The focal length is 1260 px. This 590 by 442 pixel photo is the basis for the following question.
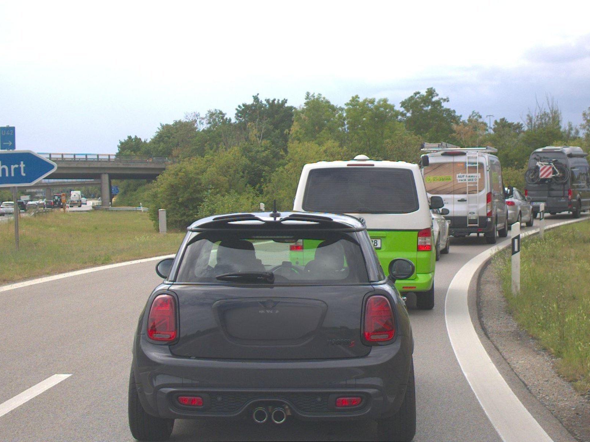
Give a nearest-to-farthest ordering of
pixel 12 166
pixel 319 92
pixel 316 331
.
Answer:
pixel 316 331 → pixel 12 166 → pixel 319 92

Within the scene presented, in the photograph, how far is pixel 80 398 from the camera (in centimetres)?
955

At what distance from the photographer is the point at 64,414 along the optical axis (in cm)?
901

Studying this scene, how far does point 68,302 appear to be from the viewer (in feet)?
57.2

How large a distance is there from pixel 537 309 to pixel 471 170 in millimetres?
17425

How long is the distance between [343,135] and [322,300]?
71011 millimetres

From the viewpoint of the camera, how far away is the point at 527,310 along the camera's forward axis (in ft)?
53.7

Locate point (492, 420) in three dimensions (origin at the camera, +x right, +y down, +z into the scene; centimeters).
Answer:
(133, 134, 852)

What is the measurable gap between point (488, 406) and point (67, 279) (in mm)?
13551

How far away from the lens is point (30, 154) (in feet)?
113

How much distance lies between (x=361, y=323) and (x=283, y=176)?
60.7 meters

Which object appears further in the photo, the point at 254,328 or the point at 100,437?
the point at 100,437

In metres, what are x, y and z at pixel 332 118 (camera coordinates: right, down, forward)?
(2.36, -6.36, 79.20)

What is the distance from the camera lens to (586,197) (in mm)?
50455

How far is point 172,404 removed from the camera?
7.22 meters

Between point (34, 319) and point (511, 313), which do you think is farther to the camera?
point (511, 313)

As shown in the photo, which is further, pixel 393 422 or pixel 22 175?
pixel 22 175

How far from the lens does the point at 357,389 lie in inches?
283

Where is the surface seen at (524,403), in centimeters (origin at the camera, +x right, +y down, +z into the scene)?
(169, 134, 930)

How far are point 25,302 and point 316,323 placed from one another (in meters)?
10.7

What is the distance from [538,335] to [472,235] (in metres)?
20.2

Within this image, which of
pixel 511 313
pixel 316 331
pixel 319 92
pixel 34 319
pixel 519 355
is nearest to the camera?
pixel 316 331

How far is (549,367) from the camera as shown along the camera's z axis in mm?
11727
